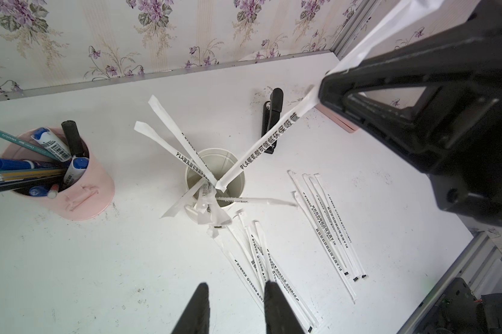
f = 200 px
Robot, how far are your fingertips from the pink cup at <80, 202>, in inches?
About 11.4 inches
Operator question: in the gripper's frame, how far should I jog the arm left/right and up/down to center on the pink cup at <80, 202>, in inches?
Left: 8.8 inches, down: 2.6 inches
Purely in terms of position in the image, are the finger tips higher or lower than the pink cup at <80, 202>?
Lower
